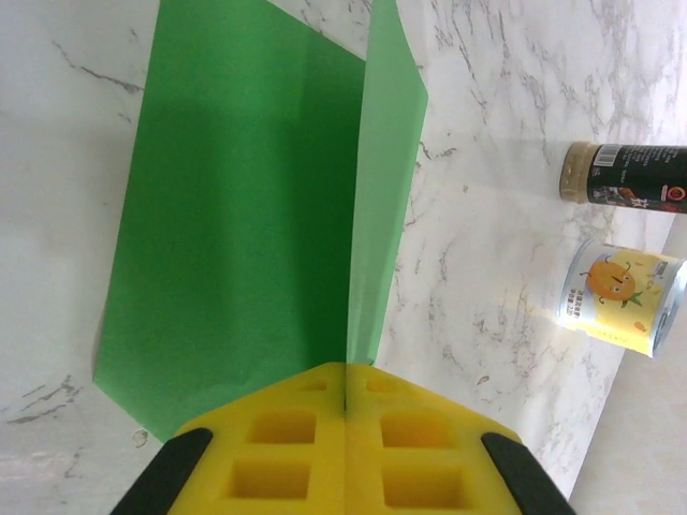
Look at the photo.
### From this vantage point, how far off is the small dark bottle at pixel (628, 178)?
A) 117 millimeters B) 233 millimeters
B)

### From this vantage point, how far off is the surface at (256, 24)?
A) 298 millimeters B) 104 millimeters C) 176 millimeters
B)

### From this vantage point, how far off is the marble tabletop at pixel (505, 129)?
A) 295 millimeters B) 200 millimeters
B)

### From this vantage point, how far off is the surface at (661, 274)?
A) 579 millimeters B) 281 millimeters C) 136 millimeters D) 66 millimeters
B)

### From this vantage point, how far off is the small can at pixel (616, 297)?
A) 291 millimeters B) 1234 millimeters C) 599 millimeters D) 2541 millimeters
A)

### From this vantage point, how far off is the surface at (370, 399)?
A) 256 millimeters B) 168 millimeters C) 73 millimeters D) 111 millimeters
C)

